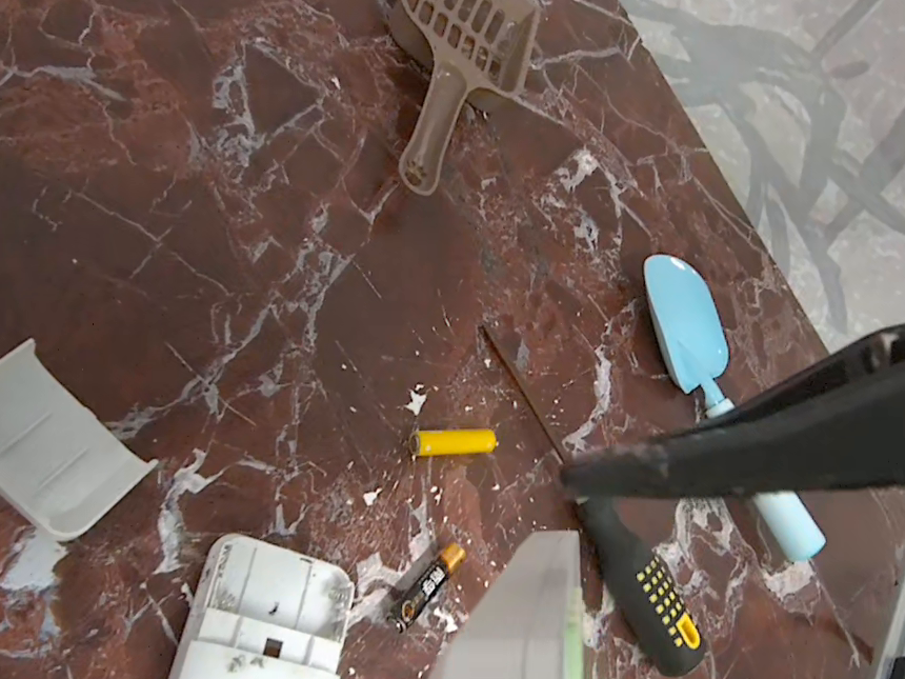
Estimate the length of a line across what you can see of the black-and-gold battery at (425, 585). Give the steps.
Physical span ≈ 4.1 cm
Edge pixels: (393, 624), (459, 546)
Span in the image = √((459 - 393)² + (624 - 546)²) = 102 px
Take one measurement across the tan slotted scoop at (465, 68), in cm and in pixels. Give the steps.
Physical span ≈ 7.8 cm
Edge pixels: (401, 45), (519, 88)
Span in the image = √((519 - 401)² + (88 - 45)²) = 126 px
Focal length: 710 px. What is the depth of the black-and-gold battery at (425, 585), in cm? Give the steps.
Depth = focal length · physical span / span in the image = 710 · 4.1 / 102 = 28.5 cm
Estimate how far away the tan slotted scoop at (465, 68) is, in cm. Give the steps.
Depth = focal length · physical span / span in the image = 710 · 7.8 / 126 = 44.0 cm
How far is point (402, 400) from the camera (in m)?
0.325
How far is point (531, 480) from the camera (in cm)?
35.6
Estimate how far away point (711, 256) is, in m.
0.552
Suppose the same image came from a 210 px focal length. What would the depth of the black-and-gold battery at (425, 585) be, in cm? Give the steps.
Depth = focal length · physical span / span in the image = 210 · 4.1 / 102 = 8.4 cm
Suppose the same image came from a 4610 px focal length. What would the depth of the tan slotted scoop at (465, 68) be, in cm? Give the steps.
Depth = focal length · physical span / span in the image = 4610 · 7.8 / 126 = 285.4 cm
